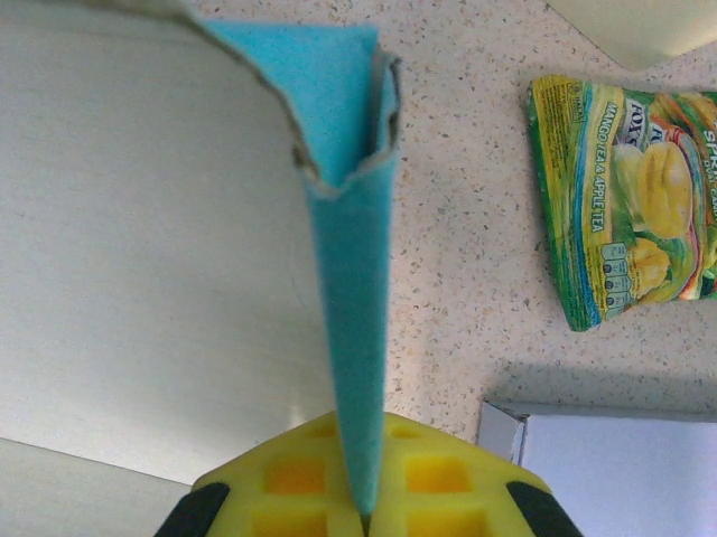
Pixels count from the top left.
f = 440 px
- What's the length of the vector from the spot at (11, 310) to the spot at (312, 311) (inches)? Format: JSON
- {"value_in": 5}
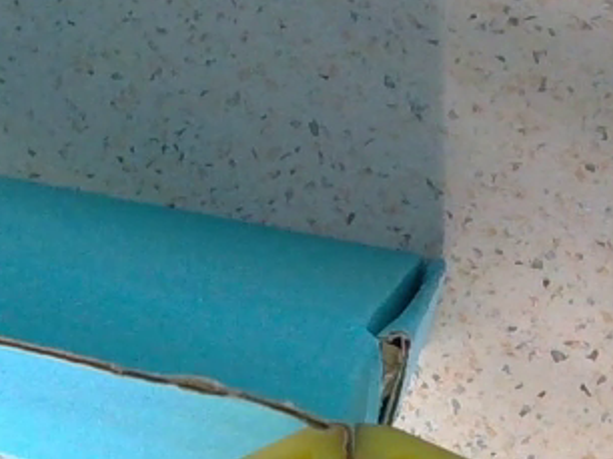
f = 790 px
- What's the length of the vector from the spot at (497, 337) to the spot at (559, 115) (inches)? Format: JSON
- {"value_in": 3}
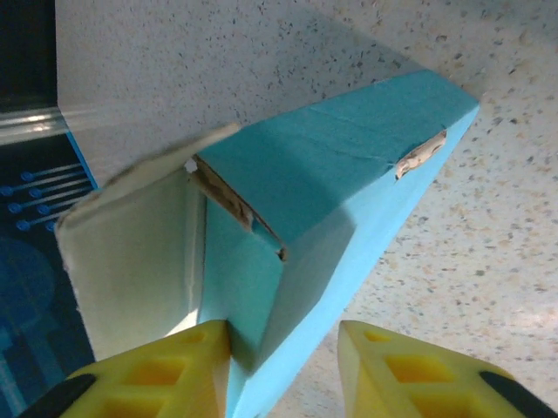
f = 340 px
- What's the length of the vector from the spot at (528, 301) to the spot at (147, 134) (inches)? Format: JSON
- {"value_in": 15}
